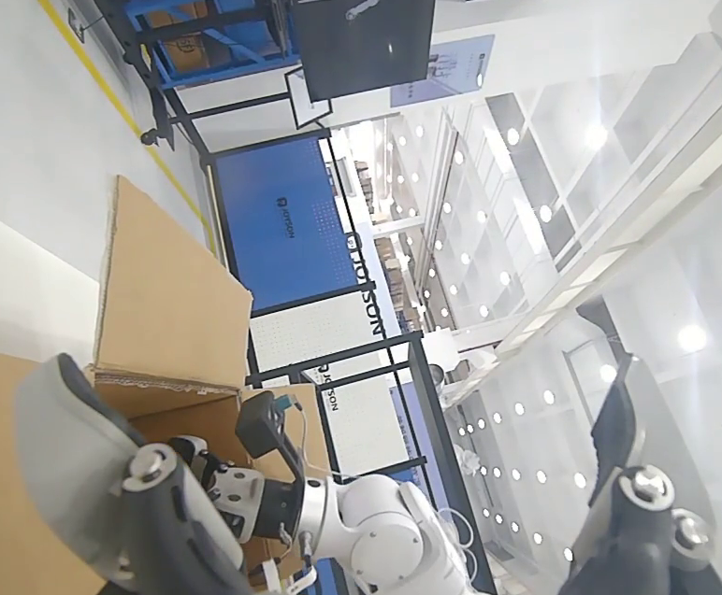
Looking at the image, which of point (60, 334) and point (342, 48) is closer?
point (60, 334)

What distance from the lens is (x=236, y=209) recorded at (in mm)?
3644

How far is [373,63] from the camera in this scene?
9.395ft

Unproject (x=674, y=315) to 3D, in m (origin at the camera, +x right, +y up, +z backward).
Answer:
(3.621, -0.183, -4.811)

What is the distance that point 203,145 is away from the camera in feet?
12.01

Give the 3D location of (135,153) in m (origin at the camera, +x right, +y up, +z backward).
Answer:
(-1.173, 0.747, -2.484)

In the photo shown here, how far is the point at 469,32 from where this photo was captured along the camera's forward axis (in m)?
3.30

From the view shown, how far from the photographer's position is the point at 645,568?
0.198ft

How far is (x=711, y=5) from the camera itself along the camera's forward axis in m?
3.54

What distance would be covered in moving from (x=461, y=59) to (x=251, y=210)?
1985 mm

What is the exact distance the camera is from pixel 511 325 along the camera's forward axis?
633.7 cm

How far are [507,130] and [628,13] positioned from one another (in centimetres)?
210.0

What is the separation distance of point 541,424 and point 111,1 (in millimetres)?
6538

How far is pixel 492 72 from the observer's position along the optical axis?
369.2 centimetres

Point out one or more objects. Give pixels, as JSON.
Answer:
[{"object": "box", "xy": [1, 512]}]

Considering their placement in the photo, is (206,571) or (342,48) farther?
(342,48)

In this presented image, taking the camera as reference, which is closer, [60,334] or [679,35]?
[60,334]

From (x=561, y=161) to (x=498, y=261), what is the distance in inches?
60.90
